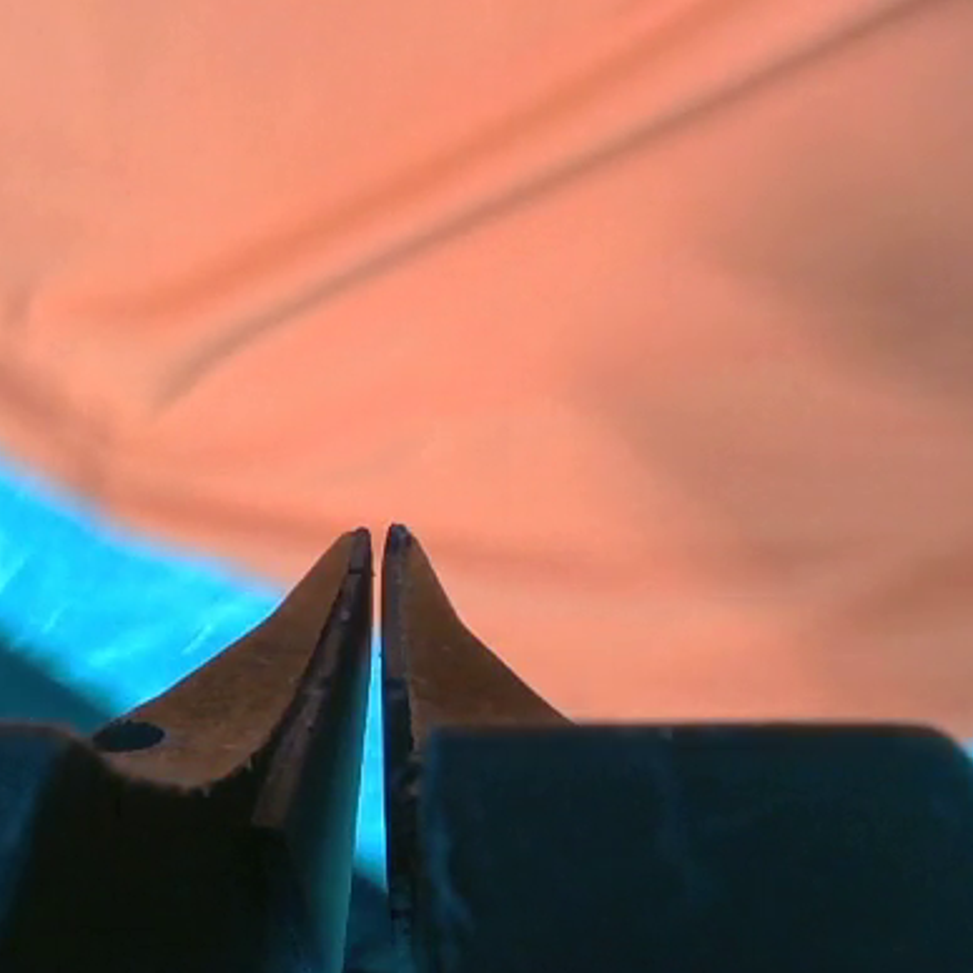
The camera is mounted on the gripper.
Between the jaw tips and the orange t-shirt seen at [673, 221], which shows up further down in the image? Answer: the jaw tips
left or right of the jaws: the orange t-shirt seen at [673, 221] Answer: right
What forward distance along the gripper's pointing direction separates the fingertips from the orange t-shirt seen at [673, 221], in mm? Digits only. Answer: 80
